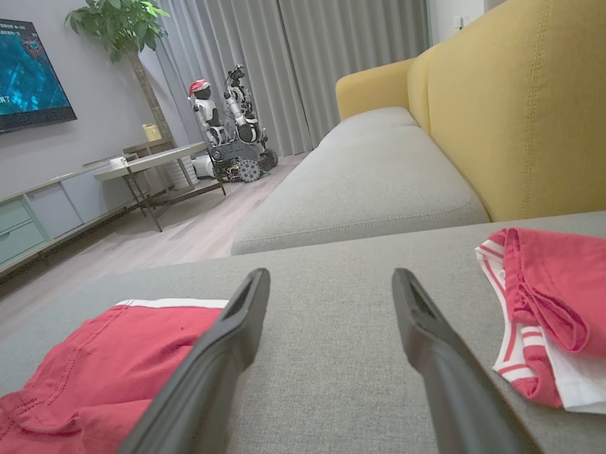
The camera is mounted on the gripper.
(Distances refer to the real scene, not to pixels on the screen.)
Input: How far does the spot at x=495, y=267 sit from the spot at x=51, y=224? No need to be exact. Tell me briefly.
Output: About 2.5 m apart.
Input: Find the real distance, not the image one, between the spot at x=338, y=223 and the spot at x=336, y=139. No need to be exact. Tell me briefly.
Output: Best guess: 1.1 m.
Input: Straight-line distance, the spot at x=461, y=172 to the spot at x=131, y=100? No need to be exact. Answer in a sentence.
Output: It's about 3.5 m.
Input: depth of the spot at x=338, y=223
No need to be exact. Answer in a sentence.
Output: I'd say 0.6 m.
